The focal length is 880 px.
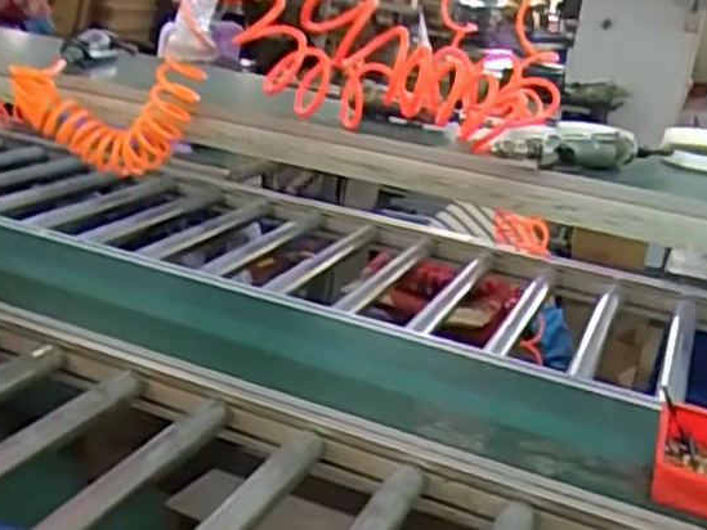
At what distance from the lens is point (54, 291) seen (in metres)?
1.618

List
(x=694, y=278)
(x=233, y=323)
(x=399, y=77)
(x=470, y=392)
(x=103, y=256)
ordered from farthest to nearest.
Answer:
(x=694, y=278)
(x=103, y=256)
(x=233, y=323)
(x=470, y=392)
(x=399, y=77)

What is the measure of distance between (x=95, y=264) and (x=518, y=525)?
0.960 m

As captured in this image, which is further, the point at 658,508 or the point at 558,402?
the point at 558,402

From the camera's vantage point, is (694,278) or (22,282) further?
(694,278)

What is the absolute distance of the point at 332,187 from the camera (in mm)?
2463

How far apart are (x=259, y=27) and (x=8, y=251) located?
95.6 cm

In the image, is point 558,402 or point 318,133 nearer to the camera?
point 318,133

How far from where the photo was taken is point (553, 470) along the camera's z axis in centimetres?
120.0

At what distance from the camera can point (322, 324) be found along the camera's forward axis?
4.911 feet

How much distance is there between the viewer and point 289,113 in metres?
1.139

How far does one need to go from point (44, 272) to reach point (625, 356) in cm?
176.9

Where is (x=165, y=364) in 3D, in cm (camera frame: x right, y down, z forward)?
(-27.8, 14.8, 130.2)

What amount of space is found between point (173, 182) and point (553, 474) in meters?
1.432

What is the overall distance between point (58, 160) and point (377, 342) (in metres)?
1.195

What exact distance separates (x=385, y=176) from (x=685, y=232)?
35.6 centimetres

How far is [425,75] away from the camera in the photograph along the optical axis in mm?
1036

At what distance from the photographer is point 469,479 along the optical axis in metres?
1.155

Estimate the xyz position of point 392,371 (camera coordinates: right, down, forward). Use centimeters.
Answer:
(6.0, 16.6, 138.2)

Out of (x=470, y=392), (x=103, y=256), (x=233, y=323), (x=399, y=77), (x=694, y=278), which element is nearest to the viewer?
(x=399, y=77)

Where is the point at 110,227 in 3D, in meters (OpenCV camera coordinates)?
(-0.663, -0.104, 2.396)

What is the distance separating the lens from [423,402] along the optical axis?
1340mm

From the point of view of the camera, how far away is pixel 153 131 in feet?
3.741
